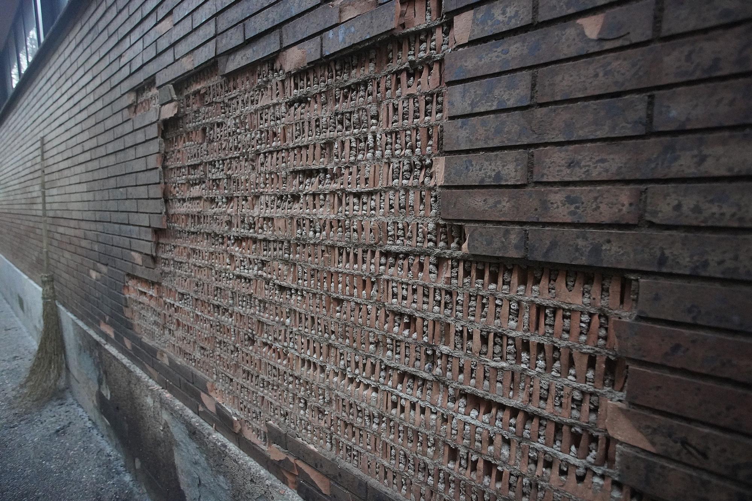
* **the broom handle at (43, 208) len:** 74 cm.
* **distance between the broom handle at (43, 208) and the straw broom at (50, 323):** 60 cm.
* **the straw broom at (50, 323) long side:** 136 cm.
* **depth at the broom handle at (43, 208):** 246 cm.
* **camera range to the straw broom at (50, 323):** 245 cm.
